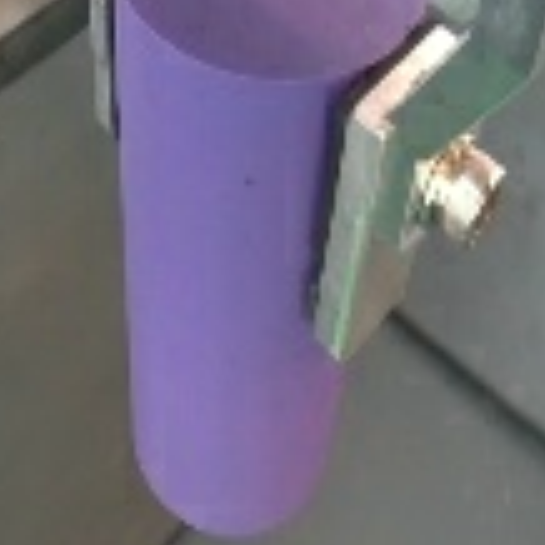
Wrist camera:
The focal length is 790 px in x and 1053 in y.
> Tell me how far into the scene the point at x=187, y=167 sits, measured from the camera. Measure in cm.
Close to 12.6cm.
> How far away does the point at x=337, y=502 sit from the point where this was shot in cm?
Somewhere near 47.3cm.
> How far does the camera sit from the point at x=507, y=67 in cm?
Maybe 10.5cm.
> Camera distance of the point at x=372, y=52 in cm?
Depth: 12.1cm.
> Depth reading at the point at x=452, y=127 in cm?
Estimated at 11.0cm.
